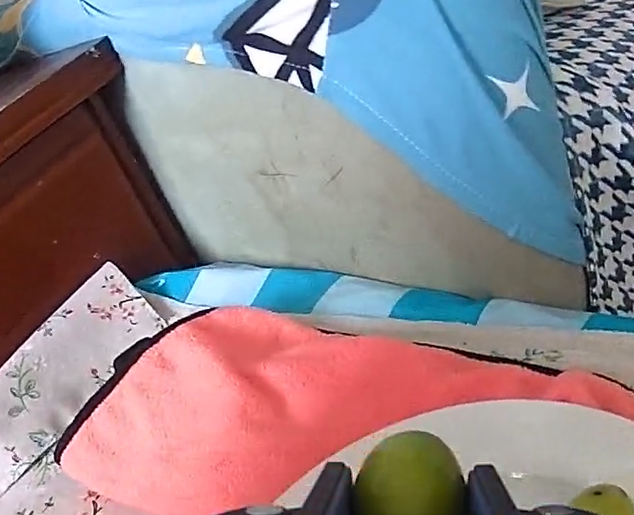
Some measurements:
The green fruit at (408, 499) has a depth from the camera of 124 mm.
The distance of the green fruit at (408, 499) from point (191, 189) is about 415 mm.
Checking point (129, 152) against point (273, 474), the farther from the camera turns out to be point (129, 152).
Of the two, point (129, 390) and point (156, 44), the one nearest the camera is point (129, 390).
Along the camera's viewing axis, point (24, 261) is 458 mm out.
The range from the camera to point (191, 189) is 511 mm.
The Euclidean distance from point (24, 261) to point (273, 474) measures 271 mm.
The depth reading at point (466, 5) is 281 mm.
